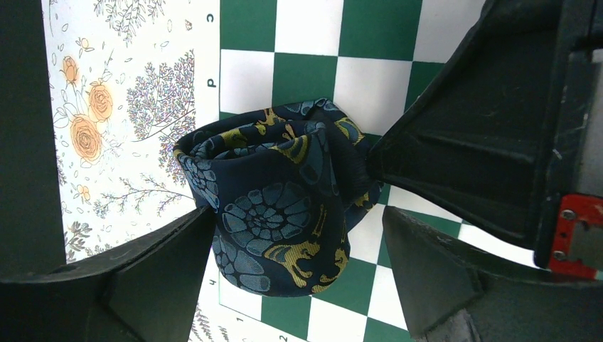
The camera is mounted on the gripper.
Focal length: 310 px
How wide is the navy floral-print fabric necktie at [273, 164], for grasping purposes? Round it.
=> My estimate is 7 cm.
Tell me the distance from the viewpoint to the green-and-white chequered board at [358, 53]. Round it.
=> About 15 cm from the camera.
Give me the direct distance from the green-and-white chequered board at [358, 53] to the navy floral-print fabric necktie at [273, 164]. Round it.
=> Approximately 8 cm.
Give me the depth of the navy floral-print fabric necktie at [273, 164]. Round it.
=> Looks like 12 cm.
